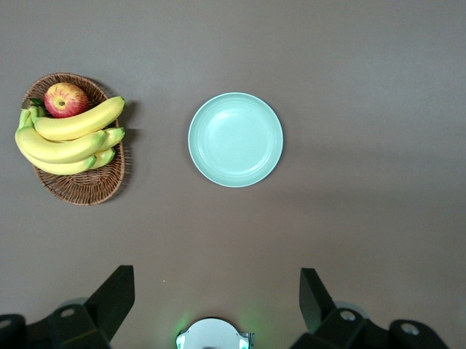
brown wicker basket position in the image: 80,189
